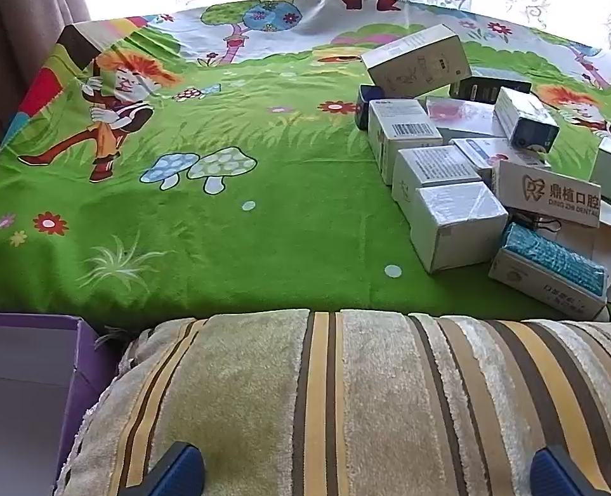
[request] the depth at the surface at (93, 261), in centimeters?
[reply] 25.7 centimeters
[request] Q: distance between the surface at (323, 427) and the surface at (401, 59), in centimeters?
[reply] 34.3 centimeters
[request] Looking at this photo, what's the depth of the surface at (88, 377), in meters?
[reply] 0.197 meters
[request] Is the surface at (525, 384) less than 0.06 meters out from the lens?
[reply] nope
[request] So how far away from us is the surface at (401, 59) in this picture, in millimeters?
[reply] 340 millimeters
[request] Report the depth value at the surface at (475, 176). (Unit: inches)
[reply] 8.8 inches
